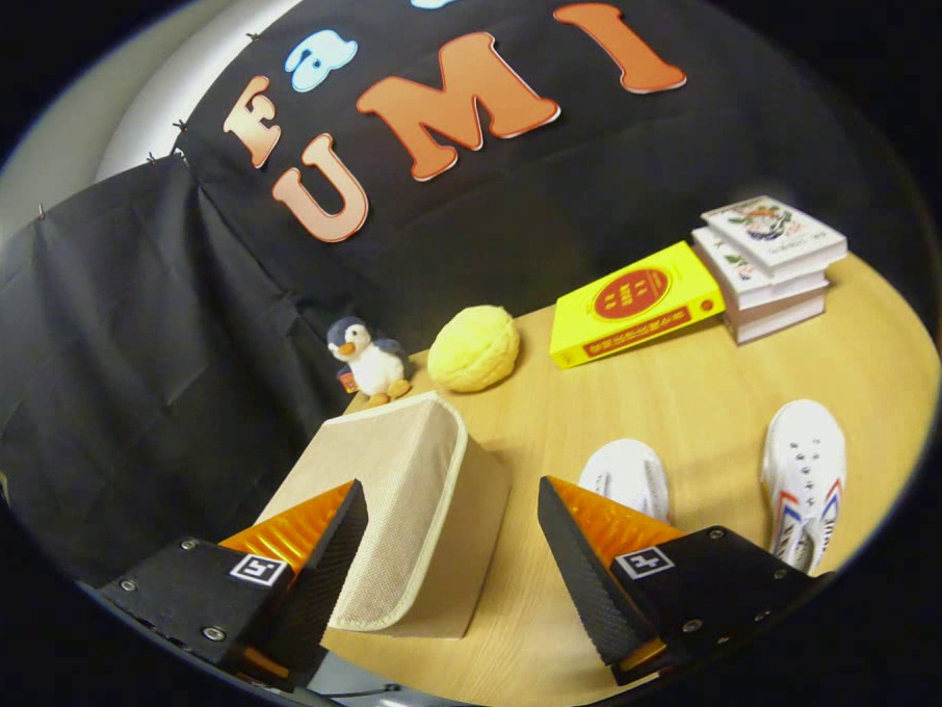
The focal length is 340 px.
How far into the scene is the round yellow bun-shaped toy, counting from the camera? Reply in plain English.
529 mm from the camera.
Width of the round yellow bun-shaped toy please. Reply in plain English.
It measures about 164 mm.
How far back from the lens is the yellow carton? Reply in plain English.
Roughly 422 mm from the viewpoint.
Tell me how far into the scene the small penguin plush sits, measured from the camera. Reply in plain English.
The camera is 727 mm from the small penguin plush.
